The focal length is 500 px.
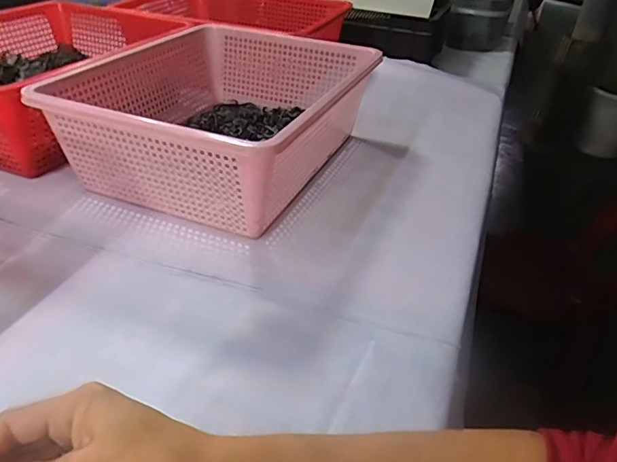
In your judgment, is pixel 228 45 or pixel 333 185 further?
pixel 228 45

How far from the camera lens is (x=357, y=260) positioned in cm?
51.9

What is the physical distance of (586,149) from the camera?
7.342ft

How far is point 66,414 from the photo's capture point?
252mm

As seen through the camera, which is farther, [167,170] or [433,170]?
[433,170]

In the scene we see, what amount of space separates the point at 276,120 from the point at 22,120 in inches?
12.84

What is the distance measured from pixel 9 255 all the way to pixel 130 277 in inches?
5.40

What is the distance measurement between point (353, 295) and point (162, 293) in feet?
0.582

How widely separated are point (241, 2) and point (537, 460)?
3.288 ft

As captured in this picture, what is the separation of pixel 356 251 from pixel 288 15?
703 millimetres

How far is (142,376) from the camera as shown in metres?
0.376

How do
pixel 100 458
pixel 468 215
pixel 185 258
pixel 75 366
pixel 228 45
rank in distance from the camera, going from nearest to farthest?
pixel 100 458 → pixel 75 366 → pixel 185 258 → pixel 468 215 → pixel 228 45

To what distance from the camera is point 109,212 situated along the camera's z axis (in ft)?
1.845

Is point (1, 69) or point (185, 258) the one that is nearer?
point (185, 258)

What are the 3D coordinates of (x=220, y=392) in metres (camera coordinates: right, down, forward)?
(-0.065, 0.120, 0.369)

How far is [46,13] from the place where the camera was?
859 millimetres

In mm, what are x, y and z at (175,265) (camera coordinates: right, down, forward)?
(-132, 34, 493)

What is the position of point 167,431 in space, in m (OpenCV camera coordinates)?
(-0.071, 0.101, 0.249)

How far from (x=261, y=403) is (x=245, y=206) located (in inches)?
8.18

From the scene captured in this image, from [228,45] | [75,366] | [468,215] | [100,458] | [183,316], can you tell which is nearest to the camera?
[100,458]

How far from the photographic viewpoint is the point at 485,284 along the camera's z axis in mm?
1422

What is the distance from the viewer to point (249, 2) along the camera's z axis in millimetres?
1037

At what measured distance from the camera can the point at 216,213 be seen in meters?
0.531
